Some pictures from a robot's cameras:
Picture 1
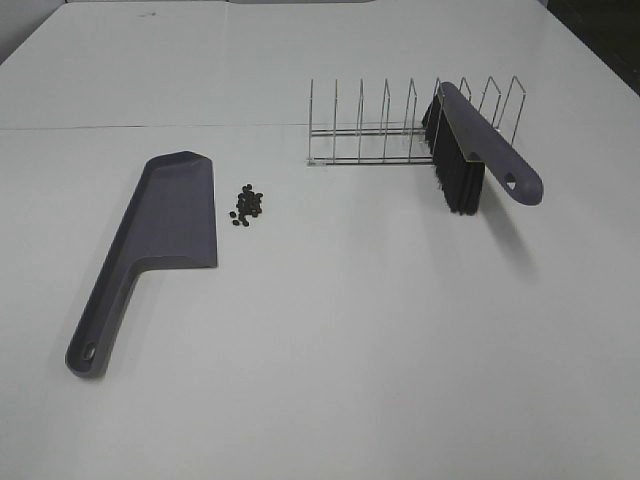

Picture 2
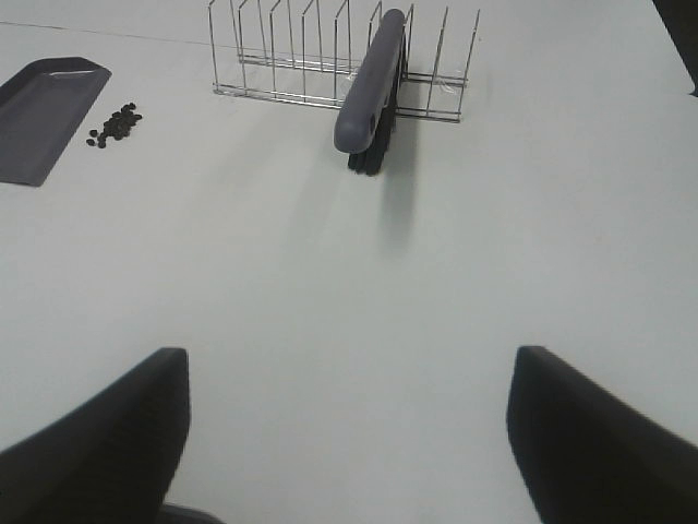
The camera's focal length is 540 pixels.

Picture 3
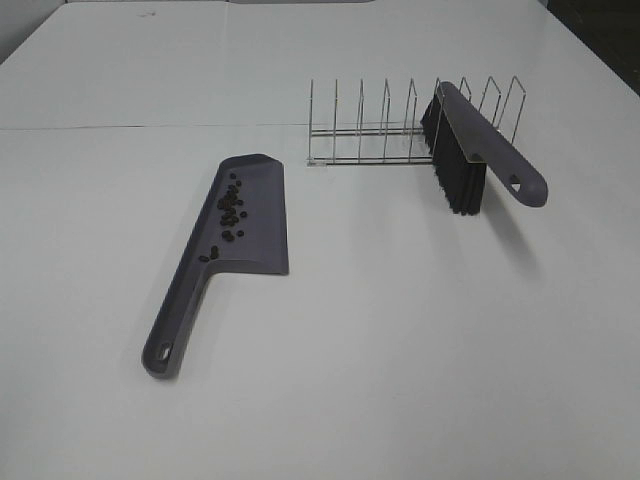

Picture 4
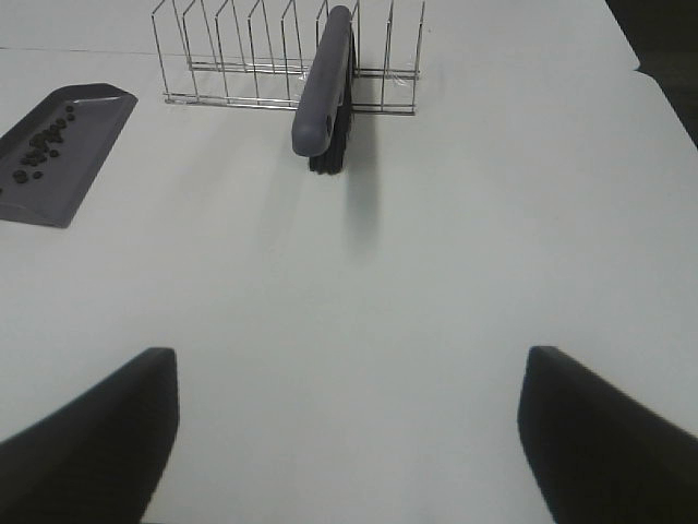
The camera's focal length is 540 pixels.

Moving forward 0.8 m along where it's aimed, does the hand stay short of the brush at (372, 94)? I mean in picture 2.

no

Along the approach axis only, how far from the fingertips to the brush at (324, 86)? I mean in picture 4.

0.367 m

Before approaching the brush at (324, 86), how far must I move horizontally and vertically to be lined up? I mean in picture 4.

0.013 m left, then 0.032 m up

